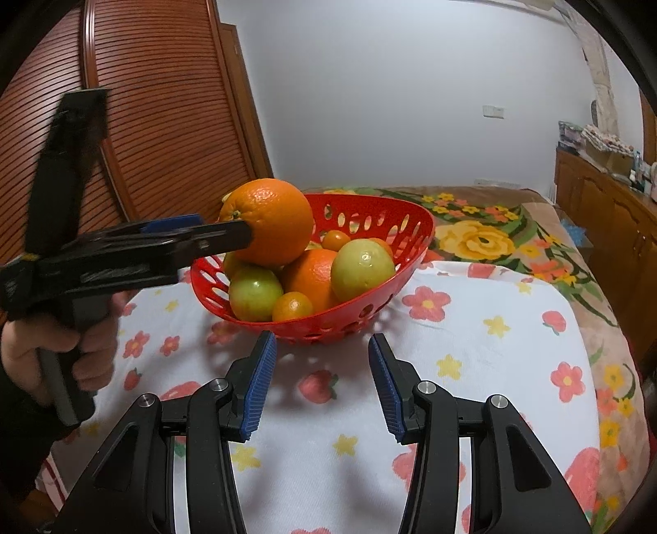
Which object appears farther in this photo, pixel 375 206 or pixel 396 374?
pixel 375 206

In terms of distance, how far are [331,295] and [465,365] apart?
0.458 feet

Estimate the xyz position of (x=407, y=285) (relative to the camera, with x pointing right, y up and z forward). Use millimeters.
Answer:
(102, -16, 292)

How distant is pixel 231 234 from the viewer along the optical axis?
0.14 m

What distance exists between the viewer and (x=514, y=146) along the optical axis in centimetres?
134.0

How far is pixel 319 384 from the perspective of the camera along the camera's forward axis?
0.692 ft

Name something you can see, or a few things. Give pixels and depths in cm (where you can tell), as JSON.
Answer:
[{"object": "slatted wooden door", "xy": [164, 123], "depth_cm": 70.0}, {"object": "red perforated basket", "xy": [410, 246]}, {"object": "large orange", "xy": [267, 222], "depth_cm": 18.3}, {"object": "white flowered cloth", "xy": [472, 349], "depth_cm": 20.1}]

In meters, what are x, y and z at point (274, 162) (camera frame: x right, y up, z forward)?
(-0.449, 1.034, 2.197)

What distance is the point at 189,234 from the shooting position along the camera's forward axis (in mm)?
118

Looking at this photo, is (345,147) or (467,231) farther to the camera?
(345,147)

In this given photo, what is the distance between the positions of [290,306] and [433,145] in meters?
1.96

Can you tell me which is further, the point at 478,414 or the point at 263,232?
the point at 263,232

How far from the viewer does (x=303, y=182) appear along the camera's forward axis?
2.24 m

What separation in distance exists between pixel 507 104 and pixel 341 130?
4.510ft

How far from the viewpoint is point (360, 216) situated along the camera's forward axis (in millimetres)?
323

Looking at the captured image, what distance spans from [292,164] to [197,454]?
235.3 cm

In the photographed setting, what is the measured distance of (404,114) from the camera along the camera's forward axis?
1.57m

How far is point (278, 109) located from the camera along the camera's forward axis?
6.031 feet
